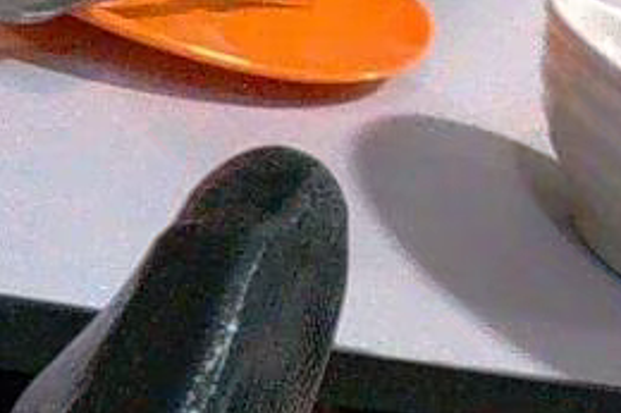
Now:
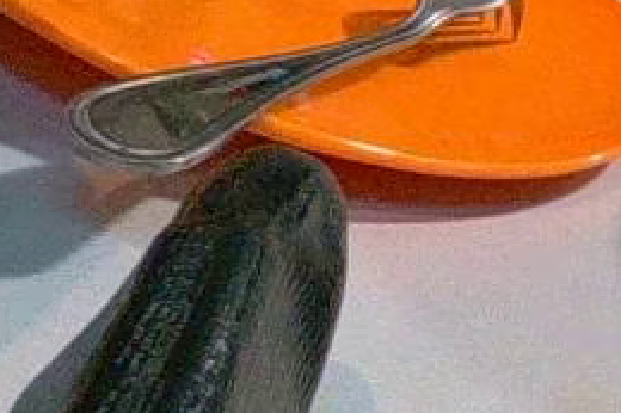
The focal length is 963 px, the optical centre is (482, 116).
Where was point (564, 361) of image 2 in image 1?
hidden
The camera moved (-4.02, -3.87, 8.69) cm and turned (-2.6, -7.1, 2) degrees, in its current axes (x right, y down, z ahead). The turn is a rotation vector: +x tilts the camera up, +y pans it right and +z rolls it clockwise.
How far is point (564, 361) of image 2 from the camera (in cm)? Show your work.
In image 1: hidden, so can't triangulate
Depth by eye ≈ 17.2 cm
